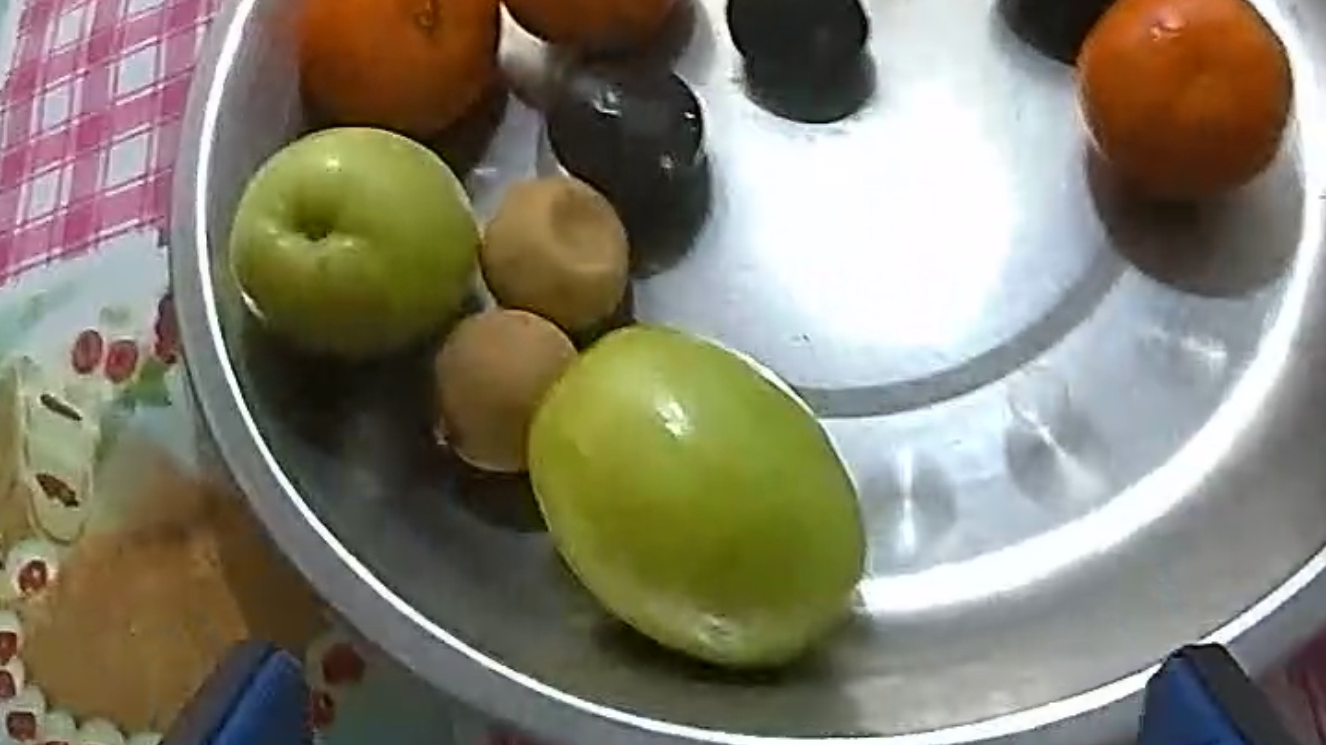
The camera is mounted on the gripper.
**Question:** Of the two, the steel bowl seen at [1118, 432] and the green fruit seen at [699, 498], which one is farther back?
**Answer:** I'd go with the steel bowl.

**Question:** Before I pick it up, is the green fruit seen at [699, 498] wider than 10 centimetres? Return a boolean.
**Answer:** False

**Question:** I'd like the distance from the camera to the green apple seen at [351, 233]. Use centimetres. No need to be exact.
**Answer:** 16 centimetres or so.

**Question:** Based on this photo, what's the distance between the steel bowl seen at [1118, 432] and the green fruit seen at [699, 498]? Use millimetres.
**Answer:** ~72 millimetres

